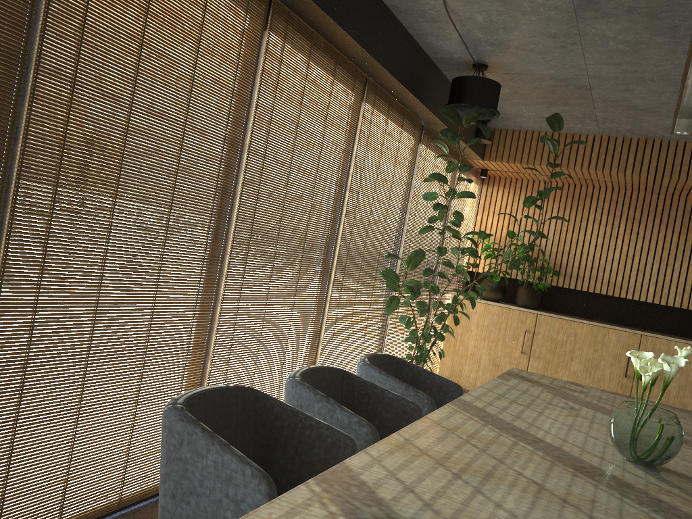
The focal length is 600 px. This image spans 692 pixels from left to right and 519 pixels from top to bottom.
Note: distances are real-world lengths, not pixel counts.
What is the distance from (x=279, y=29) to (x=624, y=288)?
241 inches

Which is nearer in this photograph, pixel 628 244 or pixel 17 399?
pixel 17 399

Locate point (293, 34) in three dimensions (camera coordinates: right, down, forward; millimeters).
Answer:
(-344, -1479, 3932)

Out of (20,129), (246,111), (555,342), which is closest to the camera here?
(20,129)

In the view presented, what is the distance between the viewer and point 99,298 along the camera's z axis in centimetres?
287

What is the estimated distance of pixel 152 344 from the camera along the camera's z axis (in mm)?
3236

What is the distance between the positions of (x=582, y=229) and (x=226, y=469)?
23.7ft

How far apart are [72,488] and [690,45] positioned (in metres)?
3.69

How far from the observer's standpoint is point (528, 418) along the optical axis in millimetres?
3082

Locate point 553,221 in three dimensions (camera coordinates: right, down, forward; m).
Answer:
(2.90, -0.52, 8.39)

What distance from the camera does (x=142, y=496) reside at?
11.0ft

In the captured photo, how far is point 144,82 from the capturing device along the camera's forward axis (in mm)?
2889

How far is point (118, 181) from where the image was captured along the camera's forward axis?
2.85 meters

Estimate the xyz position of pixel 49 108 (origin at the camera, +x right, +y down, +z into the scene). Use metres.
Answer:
(-1.22, -0.62, 2.47)

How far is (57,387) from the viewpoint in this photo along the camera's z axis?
8.97ft

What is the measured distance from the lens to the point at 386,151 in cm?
558

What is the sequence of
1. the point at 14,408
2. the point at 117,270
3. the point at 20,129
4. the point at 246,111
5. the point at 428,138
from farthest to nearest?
1. the point at 428,138
2. the point at 246,111
3. the point at 117,270
4. the point at 14,408
5. the point at 20,129

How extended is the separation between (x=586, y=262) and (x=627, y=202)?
3.18 ft

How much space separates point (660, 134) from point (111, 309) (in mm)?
6183

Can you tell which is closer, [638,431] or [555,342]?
[638,431]

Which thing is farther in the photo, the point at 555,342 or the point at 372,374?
the point at 555,342

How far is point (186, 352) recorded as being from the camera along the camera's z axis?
11.5 ft

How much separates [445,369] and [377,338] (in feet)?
8.22
